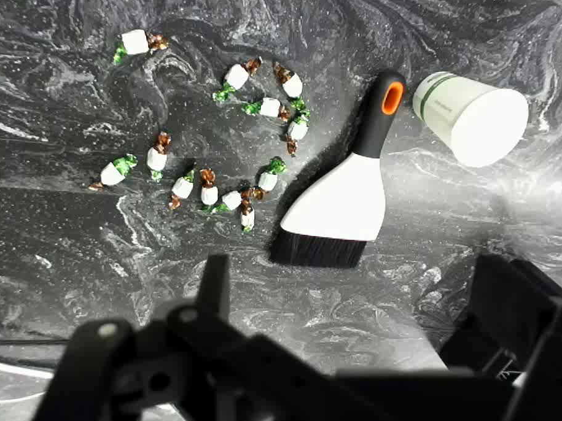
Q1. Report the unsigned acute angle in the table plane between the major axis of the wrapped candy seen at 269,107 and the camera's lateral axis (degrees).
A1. 17 deg

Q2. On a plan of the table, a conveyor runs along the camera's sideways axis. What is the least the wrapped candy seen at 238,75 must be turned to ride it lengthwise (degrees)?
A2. 39 deg

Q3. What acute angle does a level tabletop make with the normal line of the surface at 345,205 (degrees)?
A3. 86 deg

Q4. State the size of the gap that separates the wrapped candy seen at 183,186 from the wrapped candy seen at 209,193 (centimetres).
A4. 1 cm

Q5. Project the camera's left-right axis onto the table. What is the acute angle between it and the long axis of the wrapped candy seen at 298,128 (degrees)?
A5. 71 deg

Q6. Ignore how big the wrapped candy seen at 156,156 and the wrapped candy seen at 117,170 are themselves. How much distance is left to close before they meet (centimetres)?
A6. 1 cm

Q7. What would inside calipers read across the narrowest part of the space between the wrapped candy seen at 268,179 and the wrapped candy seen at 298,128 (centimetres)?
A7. 2 cm

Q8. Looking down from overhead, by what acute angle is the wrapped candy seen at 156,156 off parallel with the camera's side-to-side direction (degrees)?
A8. 69 deg

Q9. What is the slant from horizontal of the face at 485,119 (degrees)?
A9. 10 deg

